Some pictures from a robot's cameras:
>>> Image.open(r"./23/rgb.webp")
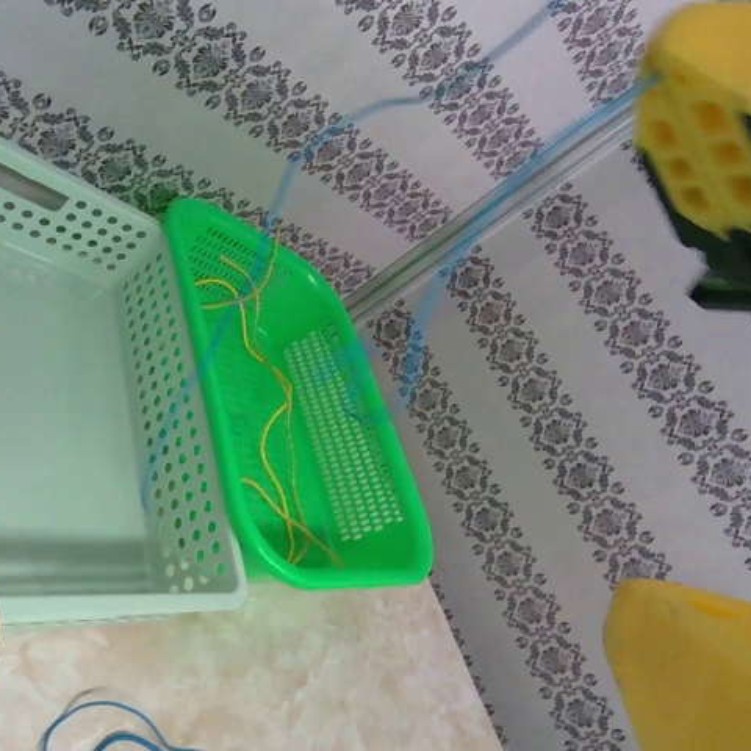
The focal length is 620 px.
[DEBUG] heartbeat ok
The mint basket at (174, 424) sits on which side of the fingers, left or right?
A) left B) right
A
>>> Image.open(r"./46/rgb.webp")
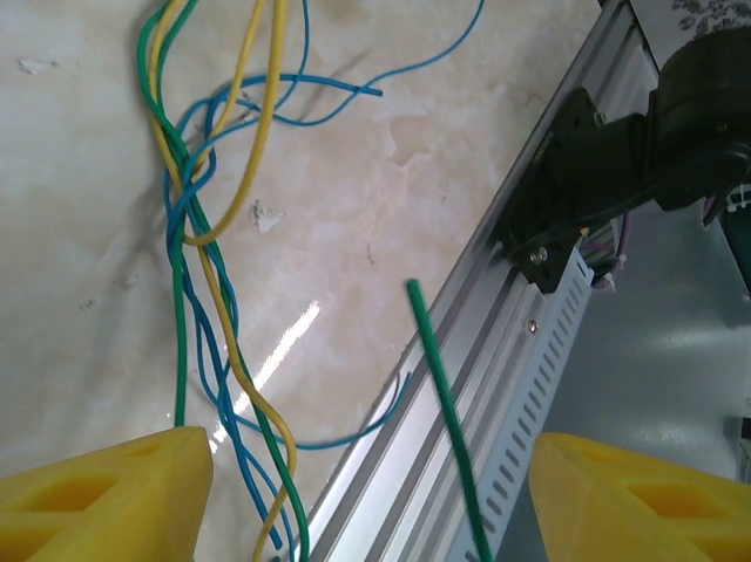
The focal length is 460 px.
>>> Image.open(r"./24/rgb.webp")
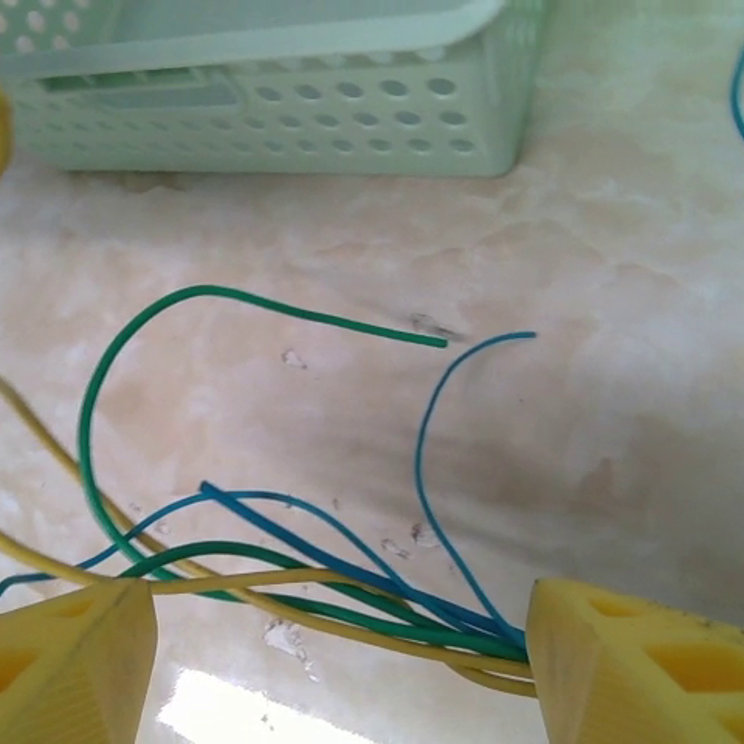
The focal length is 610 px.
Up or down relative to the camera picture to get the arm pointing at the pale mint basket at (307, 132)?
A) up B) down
A
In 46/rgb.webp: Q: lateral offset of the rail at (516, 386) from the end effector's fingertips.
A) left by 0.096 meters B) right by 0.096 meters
B
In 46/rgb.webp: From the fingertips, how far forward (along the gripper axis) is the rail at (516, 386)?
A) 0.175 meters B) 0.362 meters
A
